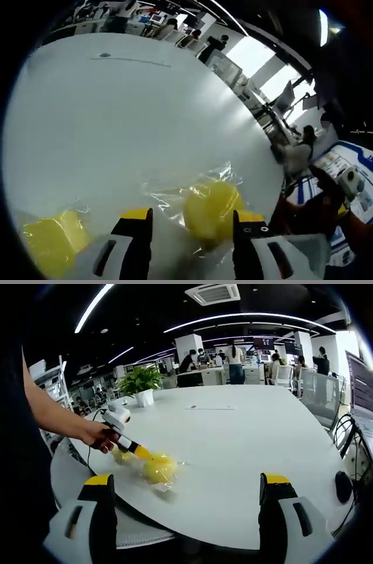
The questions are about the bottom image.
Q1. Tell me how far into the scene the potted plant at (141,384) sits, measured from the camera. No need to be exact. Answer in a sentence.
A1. The potted plant at (141,384) has a depth from the camera of 86 cm.

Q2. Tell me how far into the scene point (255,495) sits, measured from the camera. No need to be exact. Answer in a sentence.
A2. Point (255,495) has a depth from the camera of 20 cm.

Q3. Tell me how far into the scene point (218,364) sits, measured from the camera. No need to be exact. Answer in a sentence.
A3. Point (218,364) has a depth from the camera of 452 cm.

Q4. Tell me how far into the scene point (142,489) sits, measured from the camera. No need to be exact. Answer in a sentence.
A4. Point (142,489) has a depth from the camera of 26 cm.

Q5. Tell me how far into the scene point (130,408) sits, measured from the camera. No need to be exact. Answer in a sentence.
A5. Point (130,408) has a depth from the camera of 104 cm.

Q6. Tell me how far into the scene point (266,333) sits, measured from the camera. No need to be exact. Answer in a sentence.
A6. Point (266,333) has a depth from the camera of 361 cm.

